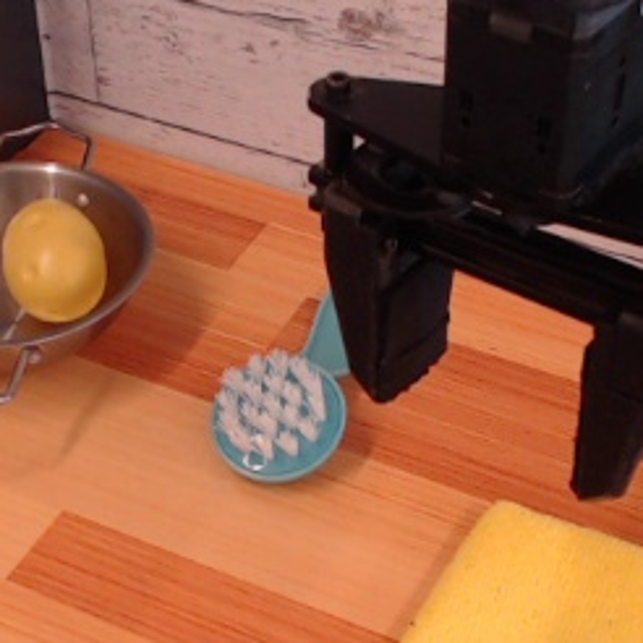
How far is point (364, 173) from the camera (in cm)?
32.5
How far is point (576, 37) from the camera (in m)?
0.266
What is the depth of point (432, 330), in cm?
35.5
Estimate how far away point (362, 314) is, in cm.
33.6
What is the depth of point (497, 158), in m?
0.291
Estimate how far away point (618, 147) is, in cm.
29.5
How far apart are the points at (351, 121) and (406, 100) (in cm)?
1.3
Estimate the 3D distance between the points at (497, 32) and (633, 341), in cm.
6.0
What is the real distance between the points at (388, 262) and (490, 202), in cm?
3.7
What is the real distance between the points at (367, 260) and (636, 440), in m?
0.066
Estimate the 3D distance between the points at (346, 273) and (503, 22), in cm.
7.3
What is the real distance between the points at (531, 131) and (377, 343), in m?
0.069
